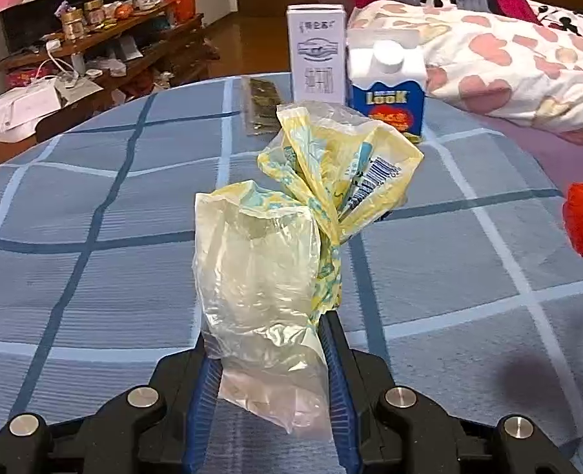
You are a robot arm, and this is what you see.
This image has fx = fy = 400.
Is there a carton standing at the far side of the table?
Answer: Yes, a carton is standing at the far side of the table.
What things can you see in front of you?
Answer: Crumpled plastic wrapper, checked tablecloth, cartons, patterned fabric, dark gripper fingers
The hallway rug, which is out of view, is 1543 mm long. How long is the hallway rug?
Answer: The hallway rug is 1543 mm long.
In terms of distance to the camera, which is greater: the surface at [480, 245] or the yellow wrapper at pixel [303, 221]?
Answer: surface at [480, 245]
distance from the surface at [434, 128] to the surface at [317, 342]? I need it in millimeters. Just the number.
Answer: 356
How far from the surface at [93, 442] is the yellow wrapper at pixel [303, 221]? I need it in millimeters. Just the number.
Answer: 87
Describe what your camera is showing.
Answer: A crumpled, translucent white and yellow plastic wrapper is in front of dark gripper fingers above a blue-grey checked tablecloth, with cartons and patterned fabric behind it.
I want to know how far the surface at [434, 10] is from the camera. I need it in millimeters. Just the number.
Answer: 1274
